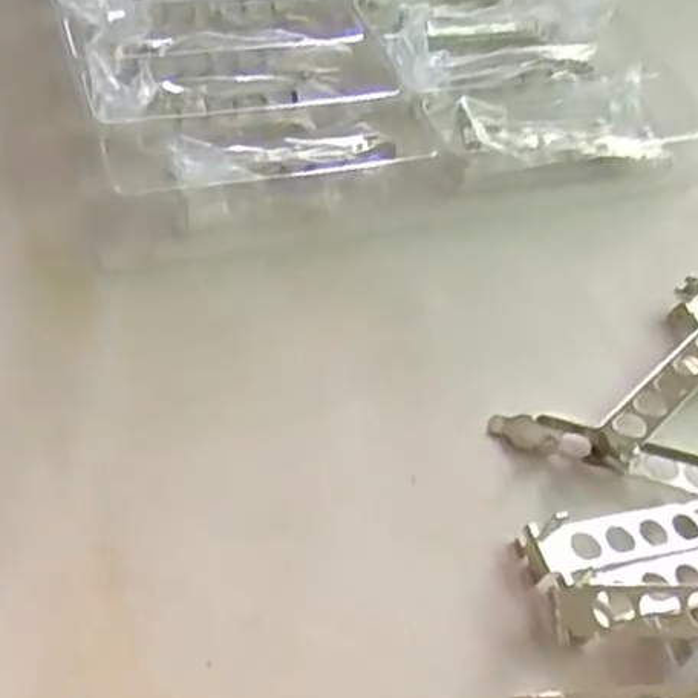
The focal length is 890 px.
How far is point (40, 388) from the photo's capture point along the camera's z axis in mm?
365

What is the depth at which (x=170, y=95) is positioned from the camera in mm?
436

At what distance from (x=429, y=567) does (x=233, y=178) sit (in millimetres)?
193

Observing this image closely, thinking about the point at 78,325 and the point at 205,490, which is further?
the point at 78,325

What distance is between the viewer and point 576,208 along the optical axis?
47.2 centimetres

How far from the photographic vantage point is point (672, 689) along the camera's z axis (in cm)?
30.1

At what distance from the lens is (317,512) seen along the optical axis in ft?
1.126

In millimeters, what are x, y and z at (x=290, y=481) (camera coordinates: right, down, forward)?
(-23, 51, 349)

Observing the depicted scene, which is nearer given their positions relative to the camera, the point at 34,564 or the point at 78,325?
the point at 34,564

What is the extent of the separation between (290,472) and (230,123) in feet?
0.621

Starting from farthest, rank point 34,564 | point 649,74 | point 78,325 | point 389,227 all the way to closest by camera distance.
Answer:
point 649,74 → point 389,227 → point 78,325 → point 34,564

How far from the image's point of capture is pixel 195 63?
0.459m

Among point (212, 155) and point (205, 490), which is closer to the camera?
point (205, 490)

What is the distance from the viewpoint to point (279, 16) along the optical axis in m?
0.514

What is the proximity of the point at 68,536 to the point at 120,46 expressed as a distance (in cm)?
25.8

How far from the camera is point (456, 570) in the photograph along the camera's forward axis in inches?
13.35

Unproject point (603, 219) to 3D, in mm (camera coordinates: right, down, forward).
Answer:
(134, -68, 475)

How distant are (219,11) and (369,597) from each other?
1.151ft

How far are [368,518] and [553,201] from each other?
0.699 feet

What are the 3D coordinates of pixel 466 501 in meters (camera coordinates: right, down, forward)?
(0.046, 0.060, 0.359)

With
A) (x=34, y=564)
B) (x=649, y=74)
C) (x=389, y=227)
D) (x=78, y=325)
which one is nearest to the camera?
(x=34, y=564)

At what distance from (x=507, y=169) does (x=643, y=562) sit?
8.45 inches

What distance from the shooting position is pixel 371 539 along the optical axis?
342 mm
